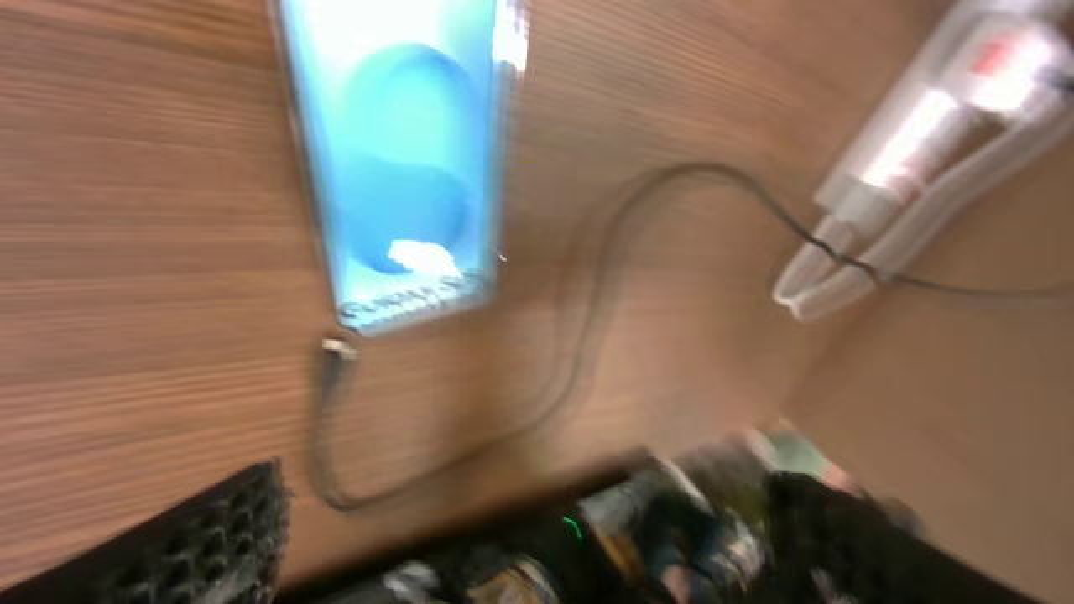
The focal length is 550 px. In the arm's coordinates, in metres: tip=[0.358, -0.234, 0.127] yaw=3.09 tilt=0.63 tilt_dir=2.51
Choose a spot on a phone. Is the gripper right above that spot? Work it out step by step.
Phone: at (405, 66)
Spot straight below the gripper: (314, 141)
Error right in the image ~ 0.034 m
Error up in the image ~ 0.019 m
Image right, in the arm's axes = (cos(yaw), sin(yaw)) = (cos(3.09), sin(3.09)) = (-0.999, 0.052)
Image up, in the arm's axes = (-sin(yaw), cos(yaw)) = (-0.052, -0.999)
Move = error right * image right + error up * image up = 0.034 * (-0.999, 0.052) + 0.019 * (-0.052, -0.999) = (-0.035, -0.017) m
New position = tip + move = (0.358, -0.234) + (-0.035, -0.017) = (0.323, -0.251) m
Distance to move = sqrt((-0.035)**2 + (-0.017)**2) = 0.039 m
Lined up (within 0.02 m)? 0.039 >= 0.02, so no
